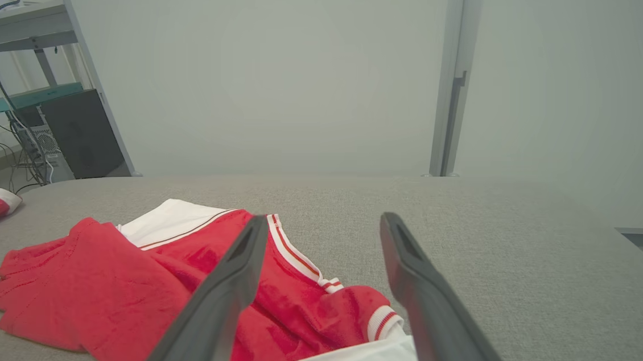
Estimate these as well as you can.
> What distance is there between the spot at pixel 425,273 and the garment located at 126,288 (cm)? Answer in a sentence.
The spot at pixel 425,273 and the garment located at 126,288 sit about 26.9cm from each other.
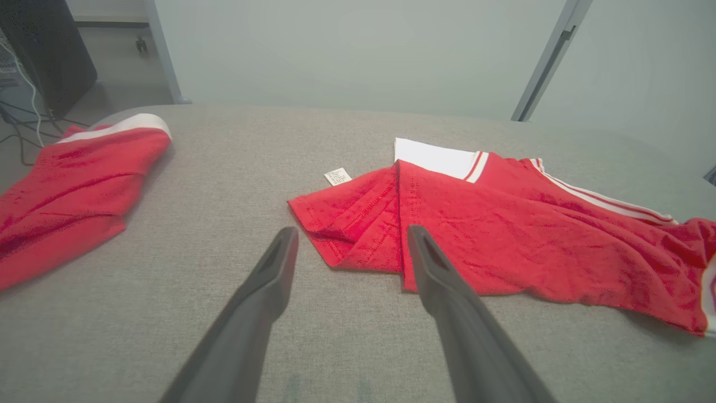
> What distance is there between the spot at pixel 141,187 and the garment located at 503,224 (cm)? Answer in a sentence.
The spot at pixel 141,187 and the garment located at 503,224 sit about 35.7cm from each other.
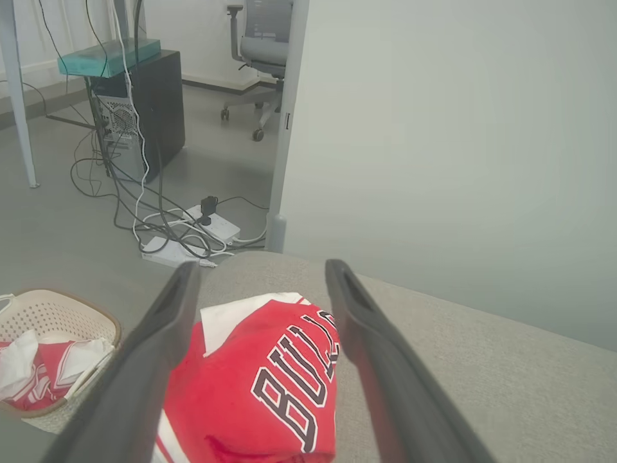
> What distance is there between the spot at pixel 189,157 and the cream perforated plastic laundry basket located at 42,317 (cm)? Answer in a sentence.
The spot at pixel 189,157 and the cream perforated plastic laundry basket located at 42,317 sit about 119.6cm from each other.
